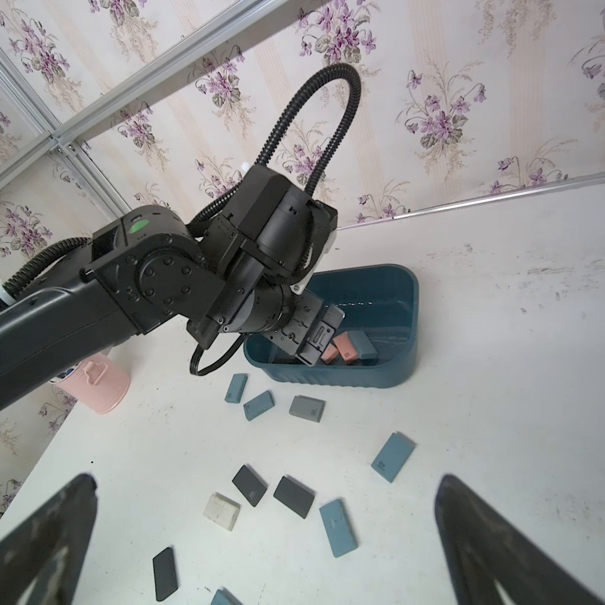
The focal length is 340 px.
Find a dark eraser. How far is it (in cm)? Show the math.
Pixel: (291, 492)
Opposite edges: (277, 486), (310, 507)
Apparent size = sqrt((310 - 277)^2 + (507 - 486)^2) = 39 px
Real size ≈ 4.4 cm
Depth = focal length * real size / apparent size = 340 * 4.4 / 39 = 38.4 cm
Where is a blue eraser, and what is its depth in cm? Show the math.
Pixel: (399, 446)
Opposite edges: (380, 475), (404, 437)
Apparent size = sqrt((404 - 380)^2 + (475 - 437)^2) = 45 px
Real size ≈ 4.7 cm
Depth = focal length * real size / apparent size = 340 * 4.7 / 45 = 35.5 cm
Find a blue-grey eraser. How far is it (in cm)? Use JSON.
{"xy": [261, 402], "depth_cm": 50.5}
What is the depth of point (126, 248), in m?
0.215
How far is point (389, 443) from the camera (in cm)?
38.5
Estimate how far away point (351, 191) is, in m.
0.674
